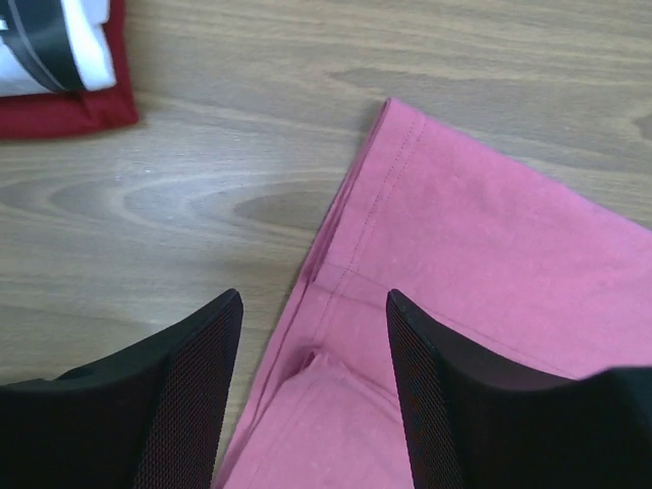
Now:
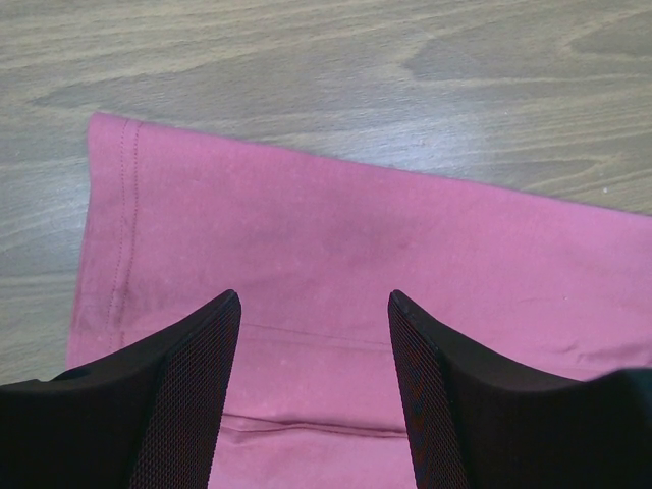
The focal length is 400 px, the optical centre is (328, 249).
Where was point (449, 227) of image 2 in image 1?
[635, 276]
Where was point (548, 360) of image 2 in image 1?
out of view
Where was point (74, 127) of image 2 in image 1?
[356, 104]
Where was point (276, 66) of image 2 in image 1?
[532, 96]
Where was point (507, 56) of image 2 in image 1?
out of view
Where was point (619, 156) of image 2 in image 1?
out of view
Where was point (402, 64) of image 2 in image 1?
[634, 121]
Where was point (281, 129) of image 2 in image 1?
[521, 152]
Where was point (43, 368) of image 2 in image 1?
[259, 313]
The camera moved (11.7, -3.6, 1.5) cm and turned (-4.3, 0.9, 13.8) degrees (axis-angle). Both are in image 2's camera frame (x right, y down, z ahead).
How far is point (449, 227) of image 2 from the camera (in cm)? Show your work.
In image 1: (635, 276)
Lens distortion: small
Without the rotation = (635, 276) rotated by (4.3, -0.9, -13.8) degrees = (621, 173)
Disparity in x = 621 − 449 = 172 px
Pixels from centre = 621 − 328 = 293 px
Depth = (focal length × move right − pixels from centre × move ahead) / disparity = (400 × 11.7 − 293 × 1.5) / 172 = (4680 − 439.5) / 172 = 4240.5 / 172 = 24.7 cm
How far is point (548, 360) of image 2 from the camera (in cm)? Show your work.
In image 1: out of view, so can't triangulate
Estimated depth ≈ 26.6 cm
